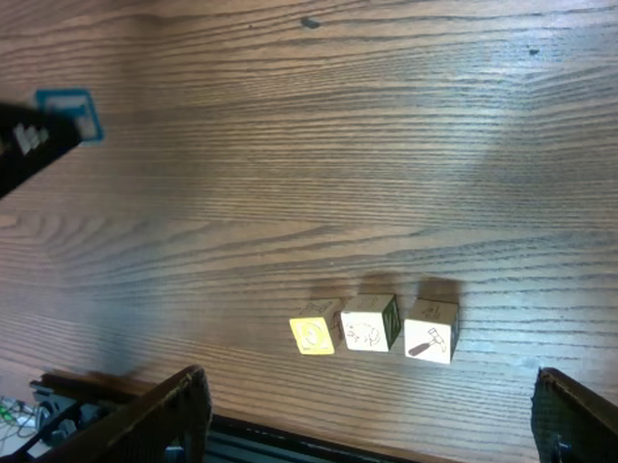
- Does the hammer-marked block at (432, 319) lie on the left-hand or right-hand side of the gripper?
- right
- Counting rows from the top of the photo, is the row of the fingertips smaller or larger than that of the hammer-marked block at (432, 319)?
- larger
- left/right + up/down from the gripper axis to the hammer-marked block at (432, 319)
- right: 1.6 in / down: 3.6 in
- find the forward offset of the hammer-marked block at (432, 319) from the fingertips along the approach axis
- about 6.1 in
